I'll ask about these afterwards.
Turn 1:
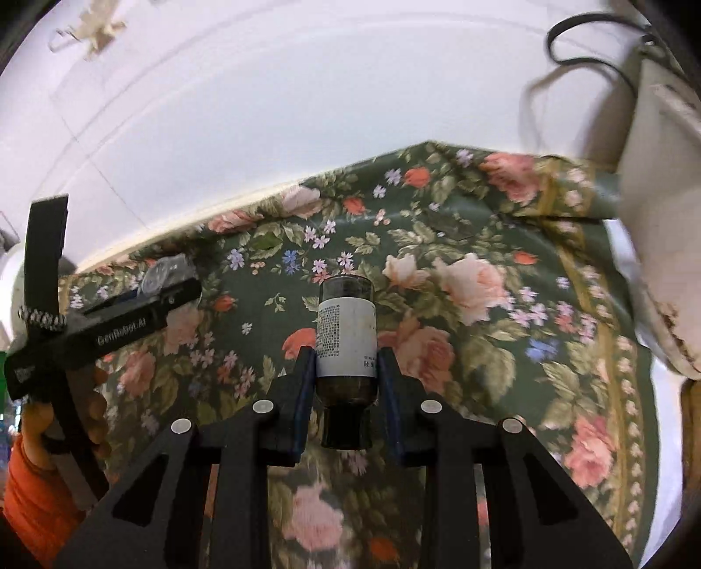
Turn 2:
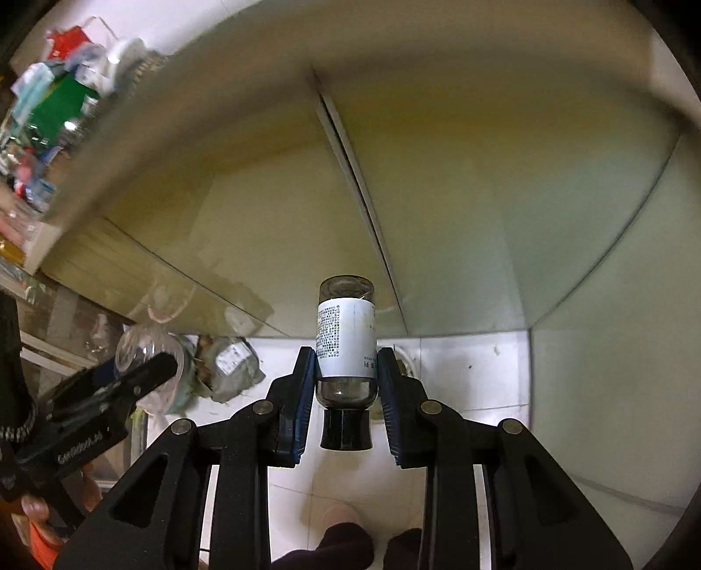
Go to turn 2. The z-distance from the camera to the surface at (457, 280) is 36 cm.
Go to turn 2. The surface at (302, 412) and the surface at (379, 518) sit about 76 cm from each other.
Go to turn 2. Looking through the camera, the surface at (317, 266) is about 35 cm away.
